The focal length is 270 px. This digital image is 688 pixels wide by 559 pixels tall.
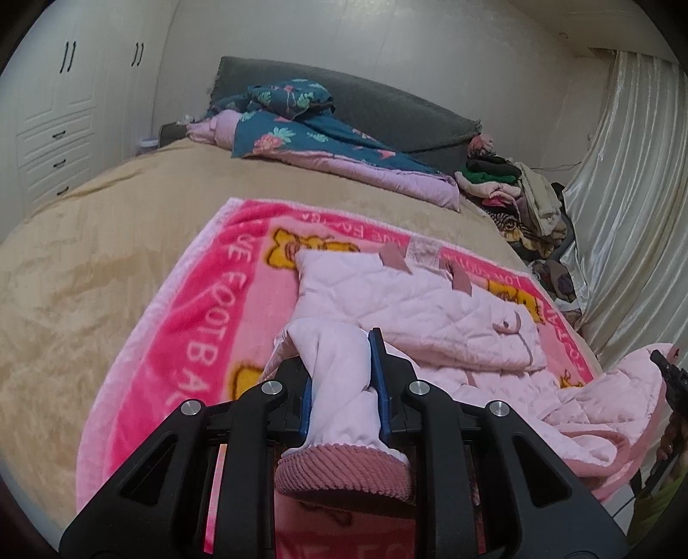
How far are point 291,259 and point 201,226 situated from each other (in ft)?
0.850

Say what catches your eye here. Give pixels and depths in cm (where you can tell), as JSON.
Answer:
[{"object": "beige cover", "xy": [108, 241]}, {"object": "grey headboard", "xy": [387, 103], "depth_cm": 171.2}, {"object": "ribbed dusty-pink cuff", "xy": [344, 473], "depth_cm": 4.8}, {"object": "curtain", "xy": [624, 194]}, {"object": "pink bear-print blanket", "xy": [181, 344], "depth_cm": 29.5}, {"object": "pale pink quilted garment", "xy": [413, 310], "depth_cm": 38.6}]

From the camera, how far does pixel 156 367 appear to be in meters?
0.256

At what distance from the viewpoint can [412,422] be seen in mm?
60

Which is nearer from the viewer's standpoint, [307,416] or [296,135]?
[307,416]

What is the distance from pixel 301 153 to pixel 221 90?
3.912ft

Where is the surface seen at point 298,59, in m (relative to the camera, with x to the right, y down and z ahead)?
(-0.372, -1.732, 1.602)

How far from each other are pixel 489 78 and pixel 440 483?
107.45 inches

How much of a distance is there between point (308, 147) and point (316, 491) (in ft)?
4.229

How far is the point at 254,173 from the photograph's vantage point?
991 mm

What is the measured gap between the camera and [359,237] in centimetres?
69.3

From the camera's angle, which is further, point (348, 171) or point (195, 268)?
point (348, 171)

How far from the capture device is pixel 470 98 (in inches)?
69.40

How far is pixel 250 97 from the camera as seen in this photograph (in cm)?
123.3

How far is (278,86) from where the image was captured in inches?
49.89

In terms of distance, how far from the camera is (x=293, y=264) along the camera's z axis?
1.685 ft

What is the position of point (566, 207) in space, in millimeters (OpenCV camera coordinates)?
(1802, -531, 1529)

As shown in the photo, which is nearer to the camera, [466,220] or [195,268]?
[195,268]
